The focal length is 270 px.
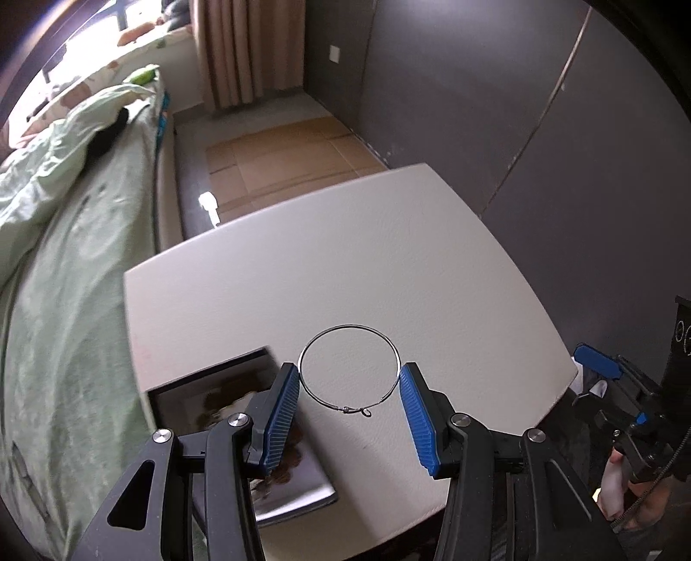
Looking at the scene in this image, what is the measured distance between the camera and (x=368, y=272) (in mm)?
265

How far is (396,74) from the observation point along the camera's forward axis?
666mm

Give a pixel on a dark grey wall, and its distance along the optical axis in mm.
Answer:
[518,108], 399 mm

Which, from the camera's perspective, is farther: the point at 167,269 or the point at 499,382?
the point at 167,269

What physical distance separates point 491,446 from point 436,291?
21.2 cm

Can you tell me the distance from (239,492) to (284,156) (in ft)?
3.865

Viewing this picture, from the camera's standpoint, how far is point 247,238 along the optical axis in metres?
0.270

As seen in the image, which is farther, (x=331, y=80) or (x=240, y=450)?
(x=331, y=80)

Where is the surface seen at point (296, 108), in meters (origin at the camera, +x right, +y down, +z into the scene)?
(-0.288, -1.088, 1.205)

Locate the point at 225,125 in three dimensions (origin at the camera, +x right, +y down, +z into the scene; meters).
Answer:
(-0.659, -0.947, 1.102)

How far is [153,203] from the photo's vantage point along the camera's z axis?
0.468 meters

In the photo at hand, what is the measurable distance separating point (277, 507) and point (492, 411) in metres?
0.208

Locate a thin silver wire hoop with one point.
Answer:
(351,327)

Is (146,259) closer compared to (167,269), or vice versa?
(167,269)

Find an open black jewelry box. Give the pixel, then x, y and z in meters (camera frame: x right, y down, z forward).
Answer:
[203,397], at (-0.112, 0.077, 0.176)

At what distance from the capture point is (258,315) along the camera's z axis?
0.237 m

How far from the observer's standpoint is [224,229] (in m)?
0.273

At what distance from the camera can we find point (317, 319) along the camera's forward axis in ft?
0.791

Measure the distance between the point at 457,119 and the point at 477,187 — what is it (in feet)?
0.694

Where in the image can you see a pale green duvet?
(65, 268)

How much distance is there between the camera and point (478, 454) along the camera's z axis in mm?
60

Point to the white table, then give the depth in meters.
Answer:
(346,250), 0.274 meters
